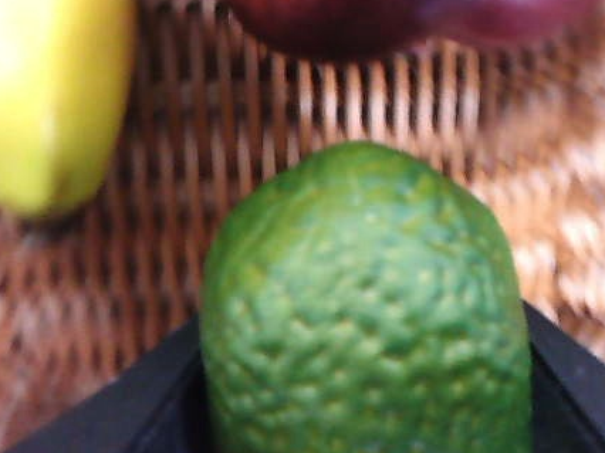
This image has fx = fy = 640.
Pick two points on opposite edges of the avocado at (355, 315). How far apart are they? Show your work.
Real size ≈ 4.3 cm
Edge pixels: (200, 315), (523, 315)
Size in pixels = 523 - 200 = 323 px
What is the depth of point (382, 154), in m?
0.094
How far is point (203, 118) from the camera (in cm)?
14.4
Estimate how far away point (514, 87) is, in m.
0.152
